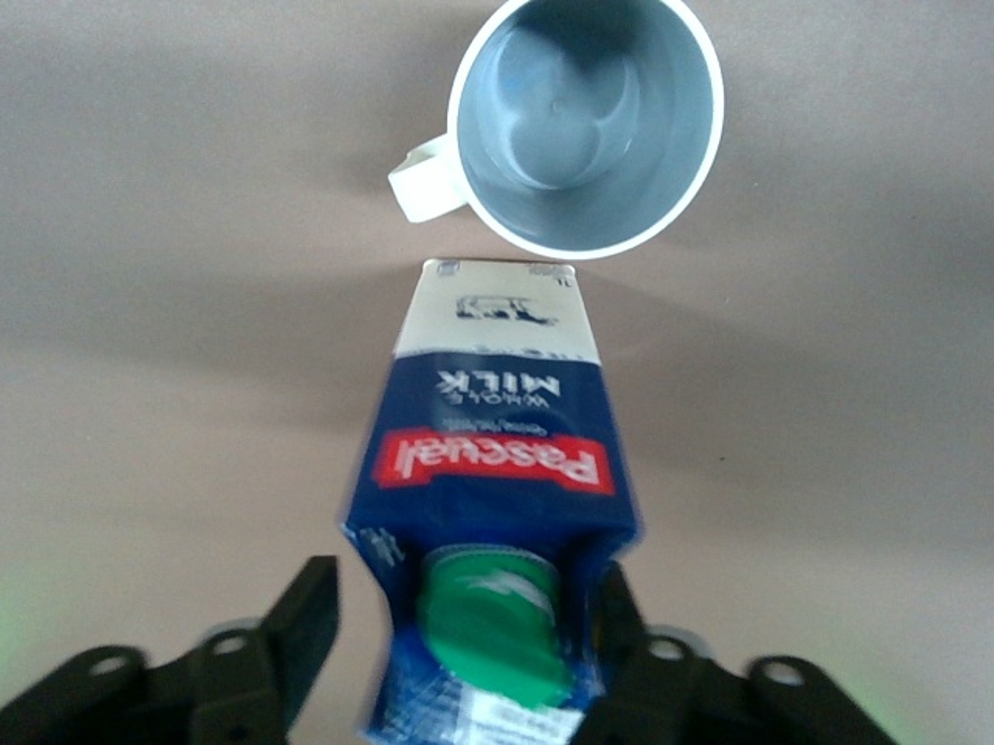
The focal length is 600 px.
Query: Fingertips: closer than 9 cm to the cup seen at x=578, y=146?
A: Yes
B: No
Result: B
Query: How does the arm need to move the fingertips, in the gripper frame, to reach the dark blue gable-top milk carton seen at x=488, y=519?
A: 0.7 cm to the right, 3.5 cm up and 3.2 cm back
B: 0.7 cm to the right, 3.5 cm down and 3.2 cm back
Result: A
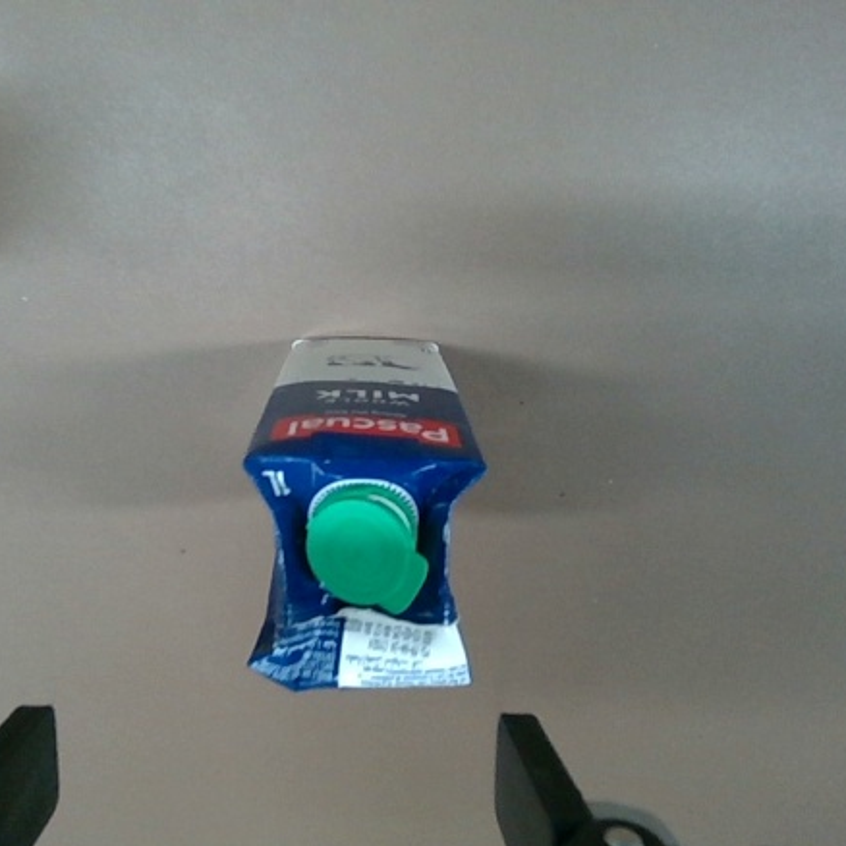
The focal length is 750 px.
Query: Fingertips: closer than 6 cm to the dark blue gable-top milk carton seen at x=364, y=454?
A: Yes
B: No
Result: B
